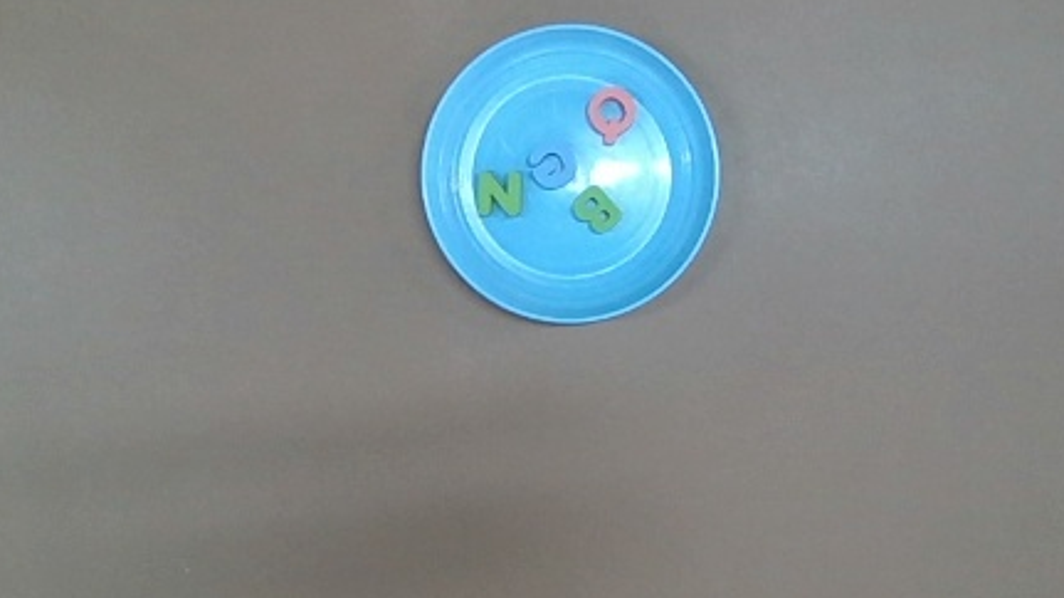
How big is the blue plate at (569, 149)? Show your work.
Real span ≈ 19.8 cm
Edges: (571, 25), (571, 322)
Span in pixels = 322 - 25 = 297 px
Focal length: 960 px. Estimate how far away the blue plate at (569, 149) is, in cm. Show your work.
Distance = focal length · real span / span in pixels = 960 · 19.8 / 297 = 64.0 cm
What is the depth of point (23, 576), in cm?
67.6
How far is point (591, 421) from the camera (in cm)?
66.0
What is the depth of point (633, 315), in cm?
65.8
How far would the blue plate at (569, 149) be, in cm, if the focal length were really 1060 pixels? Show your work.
Distance = focal length · real span / span in pixels = 1060 · 19.8 / 297 = 70.7 cm
